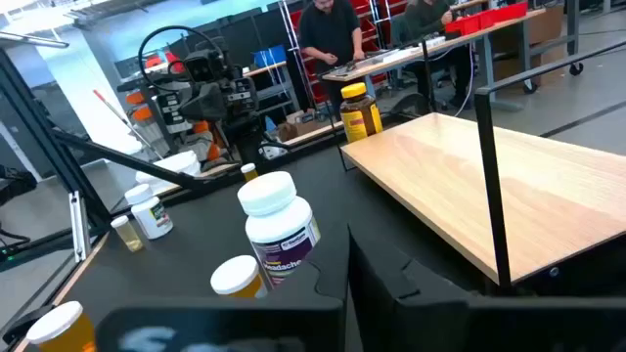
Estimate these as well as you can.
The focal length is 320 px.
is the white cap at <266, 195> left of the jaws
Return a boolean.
True

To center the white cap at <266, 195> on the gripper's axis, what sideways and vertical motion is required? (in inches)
Go 2.0 in to the left and 2.1 in down.

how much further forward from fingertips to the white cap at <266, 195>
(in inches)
6.1 in ahead.

